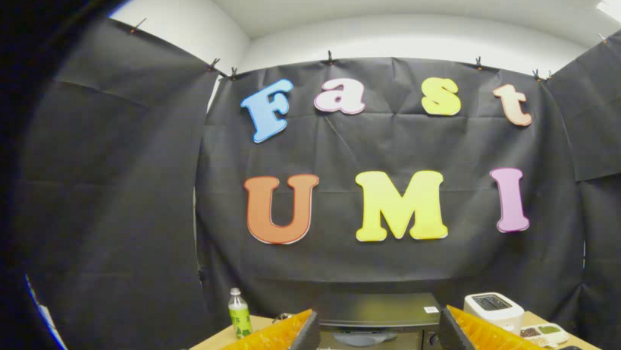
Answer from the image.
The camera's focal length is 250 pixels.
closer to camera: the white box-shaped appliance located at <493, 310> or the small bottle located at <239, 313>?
white box-shaped appliance
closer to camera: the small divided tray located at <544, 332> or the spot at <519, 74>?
small divided tray located at <544, 332>
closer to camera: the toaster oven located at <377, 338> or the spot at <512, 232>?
toaster oven located at <377, 338>
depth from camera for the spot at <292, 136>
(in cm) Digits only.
110.8
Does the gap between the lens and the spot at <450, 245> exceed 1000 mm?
Nope.
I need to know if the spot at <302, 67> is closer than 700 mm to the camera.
Nope.
